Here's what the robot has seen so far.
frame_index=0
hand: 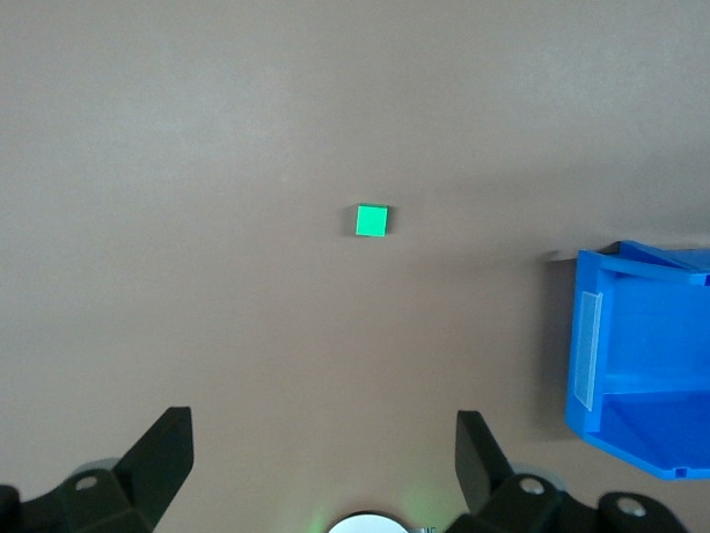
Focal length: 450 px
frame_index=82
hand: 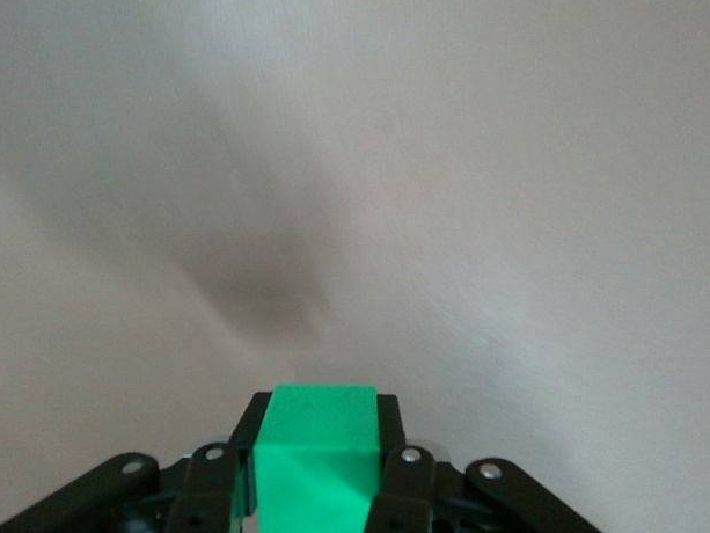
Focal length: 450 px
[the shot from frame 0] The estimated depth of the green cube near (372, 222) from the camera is 53.7 cm.
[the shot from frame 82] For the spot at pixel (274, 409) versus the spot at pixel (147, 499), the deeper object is the spot at pixel (274, 409).
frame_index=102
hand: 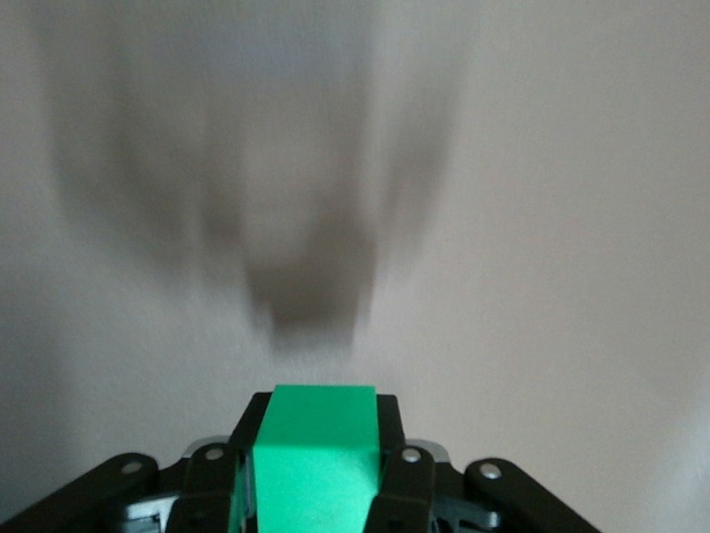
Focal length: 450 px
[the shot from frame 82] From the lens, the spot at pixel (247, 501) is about 12.4 cm away.
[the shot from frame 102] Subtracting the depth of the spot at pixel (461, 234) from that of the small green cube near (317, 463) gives -6.1 cm.
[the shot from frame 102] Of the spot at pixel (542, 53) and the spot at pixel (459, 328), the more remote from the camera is the spot at pixel (459, 328).
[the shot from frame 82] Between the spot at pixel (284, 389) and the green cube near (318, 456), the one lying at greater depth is the spot at pixel (284, 389).
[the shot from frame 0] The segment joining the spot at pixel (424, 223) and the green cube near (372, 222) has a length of 6.6 cm.
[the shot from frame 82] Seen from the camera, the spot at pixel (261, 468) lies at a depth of 12.2 cm.
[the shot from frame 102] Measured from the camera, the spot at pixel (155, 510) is 10.5 cm away.
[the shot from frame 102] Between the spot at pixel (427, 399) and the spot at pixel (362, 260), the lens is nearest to the spot at pixel (362, 260).
